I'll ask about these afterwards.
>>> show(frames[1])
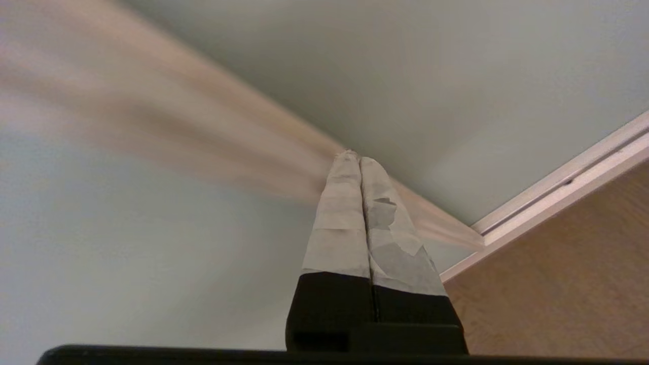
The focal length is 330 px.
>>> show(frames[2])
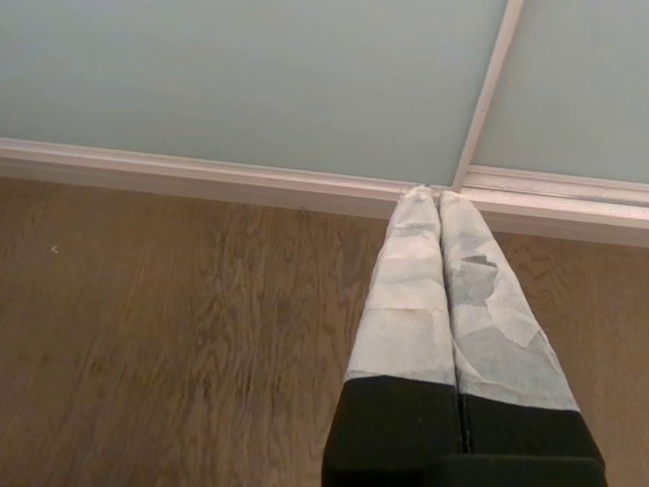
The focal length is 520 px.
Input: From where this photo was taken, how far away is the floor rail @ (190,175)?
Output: around 81.1 centimetres
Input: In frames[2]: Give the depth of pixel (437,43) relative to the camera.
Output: around 49.4 centimetres
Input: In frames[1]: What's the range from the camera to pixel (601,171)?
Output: around 53.3 centimetres
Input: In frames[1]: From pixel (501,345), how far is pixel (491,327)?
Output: around 3.7 centimetres
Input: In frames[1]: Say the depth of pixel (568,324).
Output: around 59.8 centimetres
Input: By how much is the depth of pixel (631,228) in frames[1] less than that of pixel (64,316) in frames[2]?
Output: 19.9 centimetres
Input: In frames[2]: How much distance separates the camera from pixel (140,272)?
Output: around 81.1 centimetres
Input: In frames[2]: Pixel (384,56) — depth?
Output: around 52.6 centimetres
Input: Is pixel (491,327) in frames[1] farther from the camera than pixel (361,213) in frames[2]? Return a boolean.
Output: false
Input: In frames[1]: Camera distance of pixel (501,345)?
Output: around 63.7 centimetres
